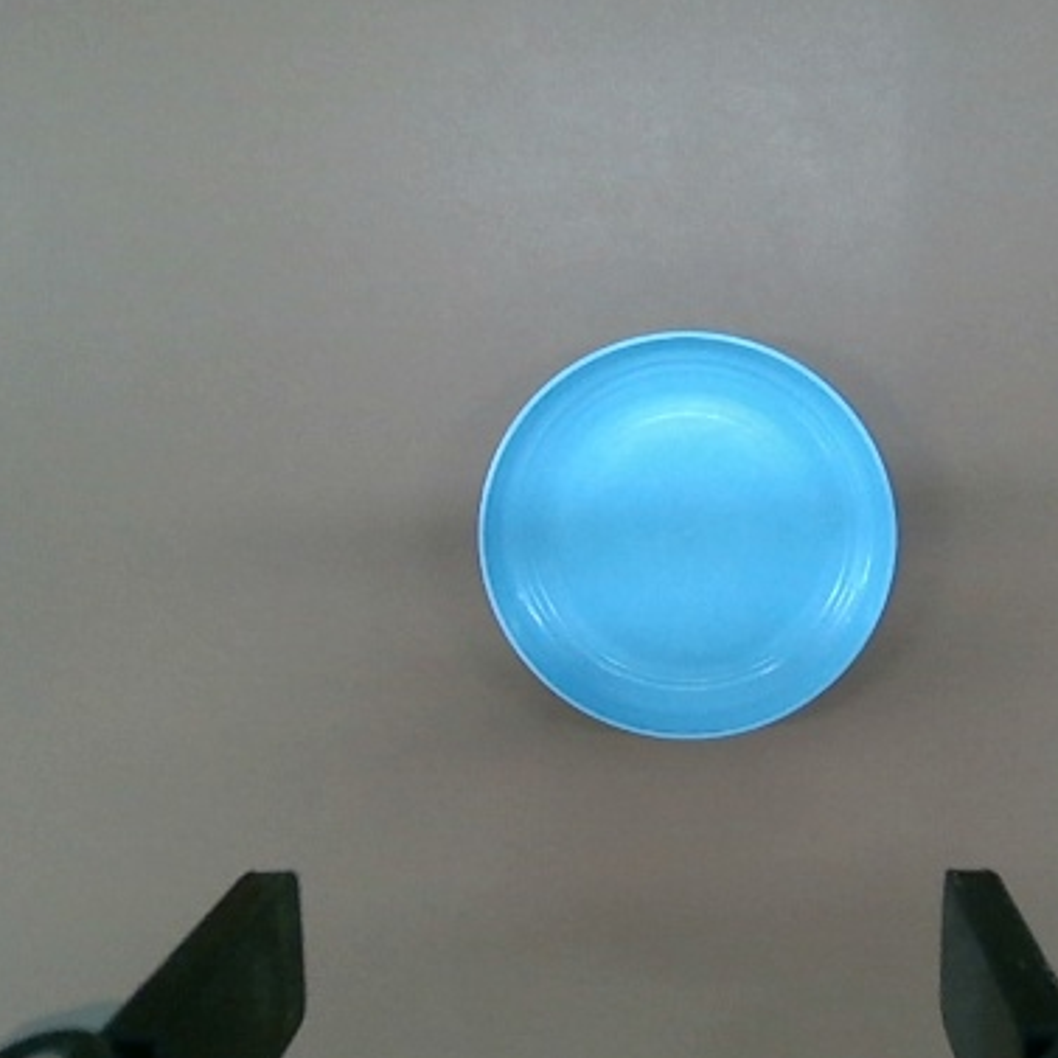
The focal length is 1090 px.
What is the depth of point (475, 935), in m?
0.58
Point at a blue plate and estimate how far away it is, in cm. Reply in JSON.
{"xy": [688, 514], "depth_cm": 53.4}
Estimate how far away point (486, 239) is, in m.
0.52
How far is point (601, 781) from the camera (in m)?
0.56
